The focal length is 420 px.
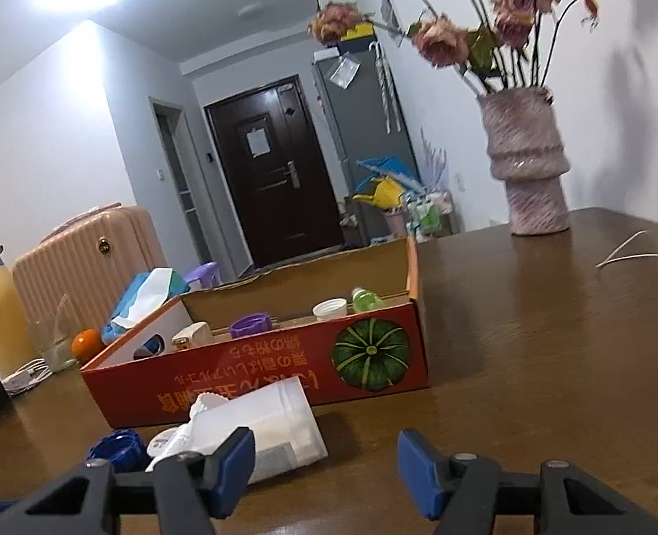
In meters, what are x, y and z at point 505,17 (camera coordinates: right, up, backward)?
(0.234, 0.352, -0.470)

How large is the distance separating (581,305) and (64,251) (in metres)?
0.800

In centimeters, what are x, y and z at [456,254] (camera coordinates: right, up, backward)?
(19.7, 2.4, -64.0)

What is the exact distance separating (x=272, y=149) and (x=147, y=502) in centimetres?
504.8

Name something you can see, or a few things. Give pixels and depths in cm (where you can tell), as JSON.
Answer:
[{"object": "clear plastic container", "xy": [267, 427]}, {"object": "red cardboard box", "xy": [267, 370], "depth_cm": 31.9}]

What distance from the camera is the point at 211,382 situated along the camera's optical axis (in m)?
0.332

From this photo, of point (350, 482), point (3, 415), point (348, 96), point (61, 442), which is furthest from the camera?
point (348, 96)

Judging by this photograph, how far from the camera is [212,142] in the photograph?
4.862 meters

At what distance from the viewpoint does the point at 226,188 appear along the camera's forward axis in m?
4.968

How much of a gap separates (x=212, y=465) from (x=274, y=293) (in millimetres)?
454

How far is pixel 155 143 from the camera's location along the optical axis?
334.7 centimetres

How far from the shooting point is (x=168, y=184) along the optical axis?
135.97 inches

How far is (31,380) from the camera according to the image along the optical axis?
24.90 inches

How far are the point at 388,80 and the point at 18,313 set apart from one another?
114.29 inches

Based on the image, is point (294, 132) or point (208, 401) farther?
point (294, 132)

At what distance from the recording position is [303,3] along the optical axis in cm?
376.1

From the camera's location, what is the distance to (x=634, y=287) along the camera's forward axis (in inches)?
14.01

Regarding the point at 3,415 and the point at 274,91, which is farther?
the point at 274,91
